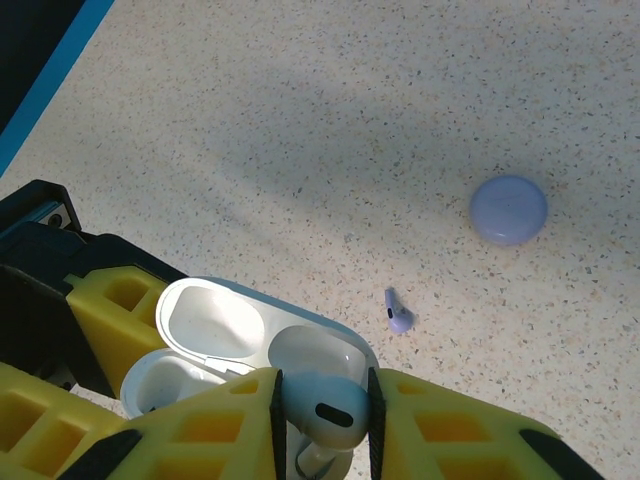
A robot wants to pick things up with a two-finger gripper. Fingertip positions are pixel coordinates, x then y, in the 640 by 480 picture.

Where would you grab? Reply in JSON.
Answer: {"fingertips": [[372, 326], [414, 297]]}

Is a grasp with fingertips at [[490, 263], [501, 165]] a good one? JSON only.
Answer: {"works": true}

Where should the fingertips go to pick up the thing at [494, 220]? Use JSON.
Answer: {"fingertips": [[455, 203], [561, 225]]}

